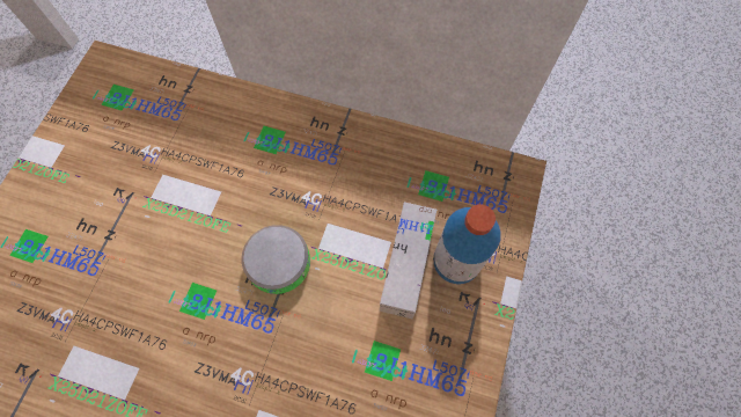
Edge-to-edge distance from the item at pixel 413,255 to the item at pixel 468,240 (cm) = 1.0
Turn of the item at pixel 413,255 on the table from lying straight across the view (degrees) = 76
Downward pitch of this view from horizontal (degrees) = 68
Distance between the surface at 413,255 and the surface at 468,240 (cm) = 10.1
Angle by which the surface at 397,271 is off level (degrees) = 0
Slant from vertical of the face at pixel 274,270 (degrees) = 90
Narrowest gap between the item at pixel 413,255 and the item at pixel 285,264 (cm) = 10.2
